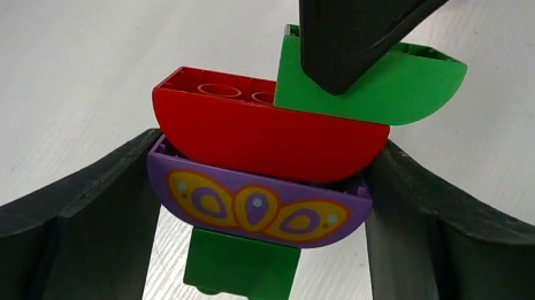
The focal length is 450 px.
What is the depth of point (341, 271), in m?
0.279
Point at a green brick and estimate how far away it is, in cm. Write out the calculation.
Position in the image: (242, 267)
Opposite edges: (188, 258), (293, 279)
Span in pixels = √((293 - 188)² + (279 - 258)²) = 107 px
True span ≈ 3.1 cm
Distance from the camera = focal length · true span / span in pixels = 450 · 3.1 / 107 = 13.0 cm
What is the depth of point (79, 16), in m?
0.355
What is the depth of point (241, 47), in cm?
32.9
